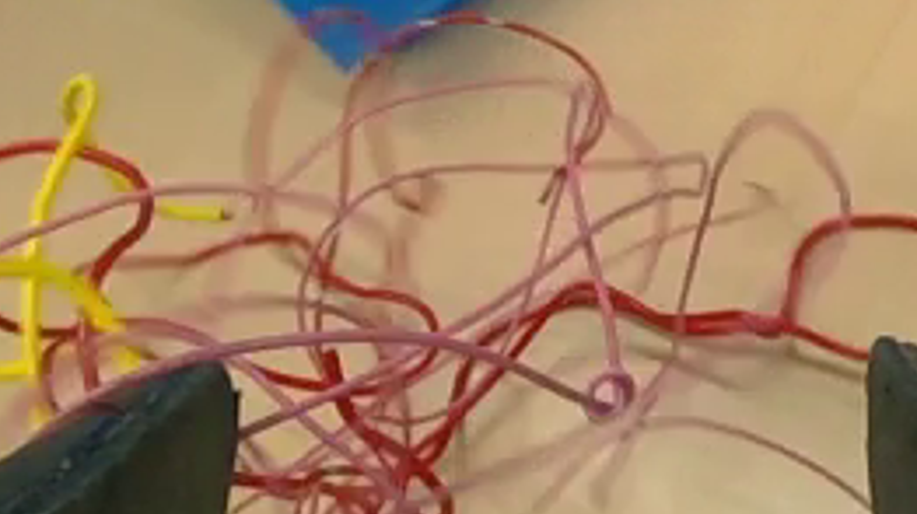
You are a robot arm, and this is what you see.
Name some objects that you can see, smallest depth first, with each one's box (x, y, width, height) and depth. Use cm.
1. yellow string: [18, 73, 80, 305], 47.0 cm
2. yellow string: [32, 73, 199, 151], 47.0 cm

